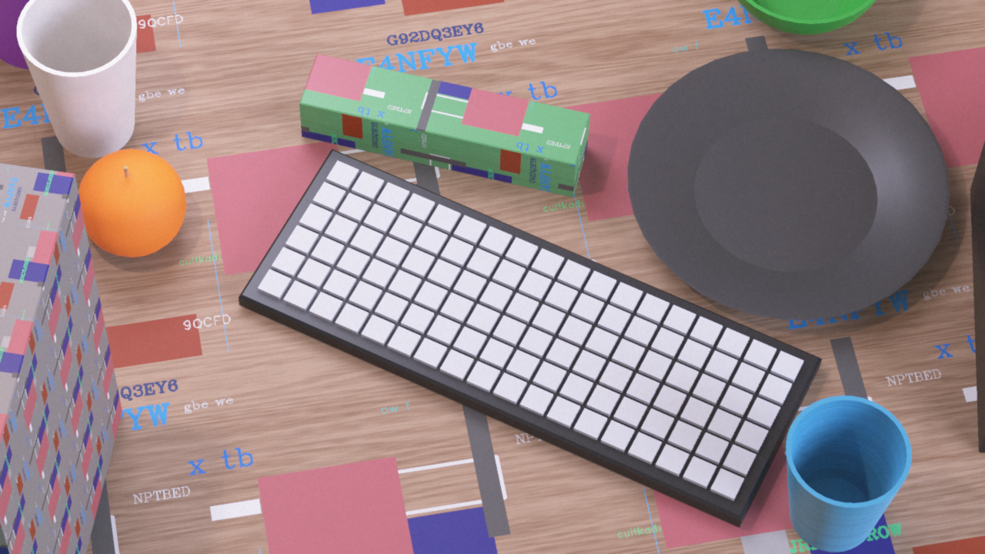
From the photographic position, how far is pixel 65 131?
6.225 feet

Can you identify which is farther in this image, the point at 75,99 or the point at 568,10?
the point at 568,10

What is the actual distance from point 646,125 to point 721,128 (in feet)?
0.18

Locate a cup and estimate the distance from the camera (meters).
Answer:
(82, 45), 1.909 meters

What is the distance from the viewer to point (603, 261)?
1.89 m

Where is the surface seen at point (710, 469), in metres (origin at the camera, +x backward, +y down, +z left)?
(-1.793, 0.121, -0.137)

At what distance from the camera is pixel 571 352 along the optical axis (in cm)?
183.5

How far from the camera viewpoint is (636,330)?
1.84 meters

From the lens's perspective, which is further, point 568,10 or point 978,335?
point 568,10

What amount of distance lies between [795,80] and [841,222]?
0.368 feet

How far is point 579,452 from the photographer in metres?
1.81

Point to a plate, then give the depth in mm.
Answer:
[788,184], 1919 mm

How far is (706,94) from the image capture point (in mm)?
1943

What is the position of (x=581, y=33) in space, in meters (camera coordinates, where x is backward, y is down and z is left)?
(-1.985, -0.170, -0.062)

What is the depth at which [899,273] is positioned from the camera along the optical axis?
186.8cm

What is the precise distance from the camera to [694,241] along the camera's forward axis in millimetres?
1888

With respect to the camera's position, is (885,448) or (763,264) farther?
(763,264)

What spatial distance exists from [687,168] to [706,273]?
0.288ft

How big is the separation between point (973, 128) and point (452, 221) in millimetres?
368
